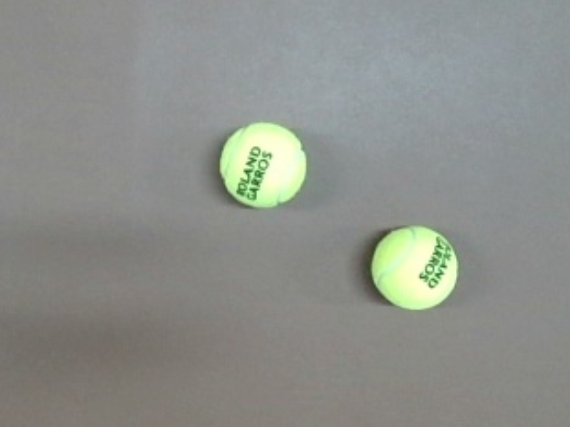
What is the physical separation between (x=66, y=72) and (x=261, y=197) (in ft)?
0.650

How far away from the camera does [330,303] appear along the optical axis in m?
0.628

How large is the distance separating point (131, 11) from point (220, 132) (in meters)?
0.125

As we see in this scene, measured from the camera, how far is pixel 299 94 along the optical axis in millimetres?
604

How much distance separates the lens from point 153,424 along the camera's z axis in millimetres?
627

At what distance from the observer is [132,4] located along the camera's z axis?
1.914 feet

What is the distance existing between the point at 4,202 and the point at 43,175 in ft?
0.138

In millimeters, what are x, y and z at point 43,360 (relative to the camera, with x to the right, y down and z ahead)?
(-216, 131, 612)

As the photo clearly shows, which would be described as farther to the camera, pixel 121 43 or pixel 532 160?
pixel 532 160

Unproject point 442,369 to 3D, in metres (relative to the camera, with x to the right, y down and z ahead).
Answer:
(0.138, 0.138, 0.642)

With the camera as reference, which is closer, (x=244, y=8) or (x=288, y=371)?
(x=244, y=8)

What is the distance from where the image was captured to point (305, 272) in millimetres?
623

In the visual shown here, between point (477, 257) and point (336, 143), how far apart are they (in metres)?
0.158

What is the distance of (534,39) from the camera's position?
24.18 inches

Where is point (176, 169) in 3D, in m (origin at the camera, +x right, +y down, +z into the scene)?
(-0.093, -0.038, 0.602)

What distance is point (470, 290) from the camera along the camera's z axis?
636 mm

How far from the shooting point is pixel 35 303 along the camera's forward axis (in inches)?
23.84

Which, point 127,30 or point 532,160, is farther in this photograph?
point 532,160

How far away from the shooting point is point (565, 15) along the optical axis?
61.4cm

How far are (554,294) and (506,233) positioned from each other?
0.069 metres

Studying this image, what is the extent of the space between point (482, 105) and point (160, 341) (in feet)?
1.125
